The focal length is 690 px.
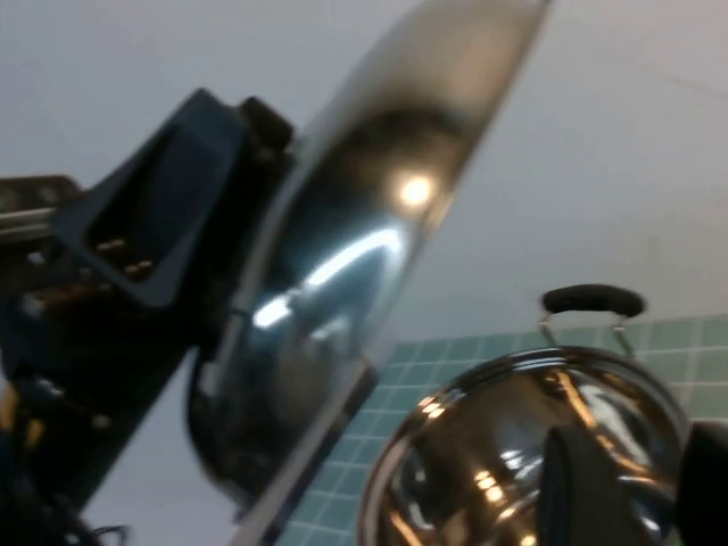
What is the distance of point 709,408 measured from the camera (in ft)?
1.866

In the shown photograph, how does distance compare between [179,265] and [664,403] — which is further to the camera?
[664,403]

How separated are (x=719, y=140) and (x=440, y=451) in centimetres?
34.1

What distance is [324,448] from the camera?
0.775 m

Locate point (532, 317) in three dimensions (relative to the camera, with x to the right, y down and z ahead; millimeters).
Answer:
(187, 33, 758)

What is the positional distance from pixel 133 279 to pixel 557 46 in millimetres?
457

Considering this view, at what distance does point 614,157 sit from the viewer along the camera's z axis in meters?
0.617

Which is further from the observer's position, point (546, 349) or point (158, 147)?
point (546, 349)

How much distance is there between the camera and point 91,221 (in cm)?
21.8

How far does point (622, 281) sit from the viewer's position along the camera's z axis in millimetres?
715

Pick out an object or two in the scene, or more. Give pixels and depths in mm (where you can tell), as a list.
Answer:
- pot (501, 454): 559 mm
- raised lid (377, 226)

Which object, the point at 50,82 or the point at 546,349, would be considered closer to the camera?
the point at 546,349

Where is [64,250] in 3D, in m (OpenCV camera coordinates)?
(-0.096, -0.012, 0.225)

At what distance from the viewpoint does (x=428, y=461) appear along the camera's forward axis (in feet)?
1.813

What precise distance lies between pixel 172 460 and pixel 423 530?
430mm

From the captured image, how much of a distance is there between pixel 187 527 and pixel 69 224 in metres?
0.666

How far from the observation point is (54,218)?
221 millimetres

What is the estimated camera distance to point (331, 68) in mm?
647
